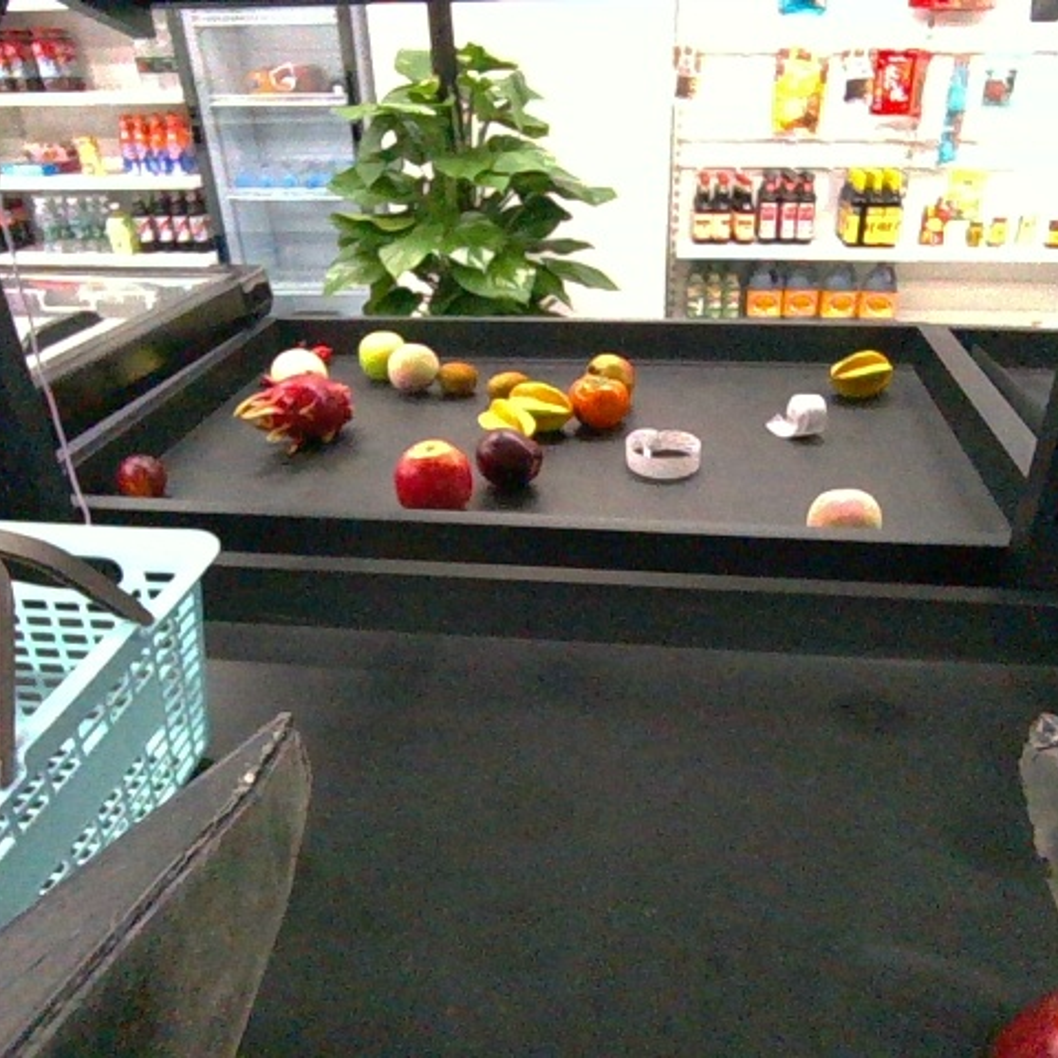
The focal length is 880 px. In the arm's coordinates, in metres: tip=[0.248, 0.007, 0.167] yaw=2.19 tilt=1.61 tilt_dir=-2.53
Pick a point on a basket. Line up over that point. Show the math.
Basket: at (16, 759)
Going straight down, the gripper lands: below the picture
Offset right in the picture ≈ -0.285 m
Offset up in the picture ≈ 0.246 m
Picture right, in the arm's axes = (cos(yaw), sin(yaw)) = (cos(2.19), sin(2.19)) = (-0.580, 0.814)
Picture up, in the arm's axes = (-sin(yaw), cos(yaw)) = (-0.814, -0.580)
Move = offset right * picture right + offset up * picture up = -0.285 * (-0.580, 0.814) + 0.246 * (-0.814, -0.580) = (-0.035, -0.375) m
Goal = tip + move = (0.248, 0.007) + (-0.035, -0.375) = (0.213, -0.368) m
Length of the move = sqrt((-0.035)^2 + (-0.375)^2) = 0.377 m
Lined up already (within 0.02 m)? 0.377 >= 0.02, so no
